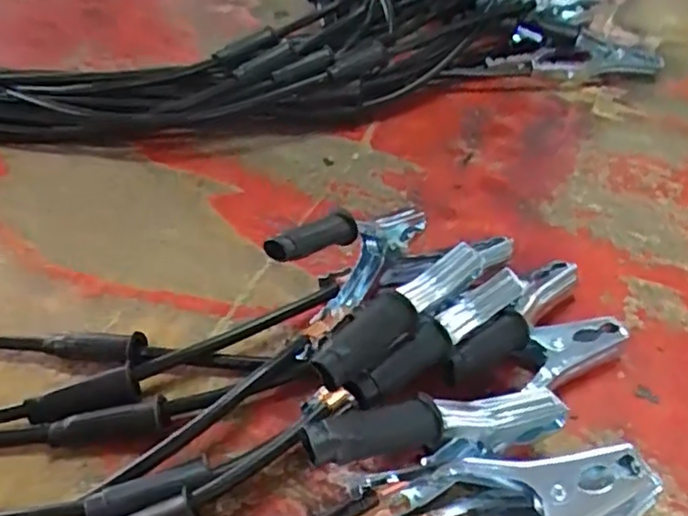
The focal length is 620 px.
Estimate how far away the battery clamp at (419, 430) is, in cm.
30.0
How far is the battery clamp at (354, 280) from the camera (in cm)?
39.9
